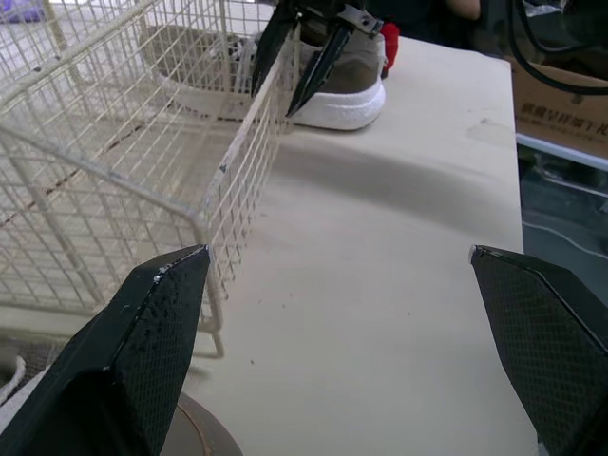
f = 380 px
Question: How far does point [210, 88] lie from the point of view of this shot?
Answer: 14.7 in

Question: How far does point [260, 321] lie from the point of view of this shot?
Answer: 9.0 in

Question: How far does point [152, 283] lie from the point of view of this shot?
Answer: 2.7 in

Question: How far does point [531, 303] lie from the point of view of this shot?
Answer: 2.9 in

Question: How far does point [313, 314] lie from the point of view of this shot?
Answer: 9.3 in

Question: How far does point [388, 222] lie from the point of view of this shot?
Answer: 12.1 in

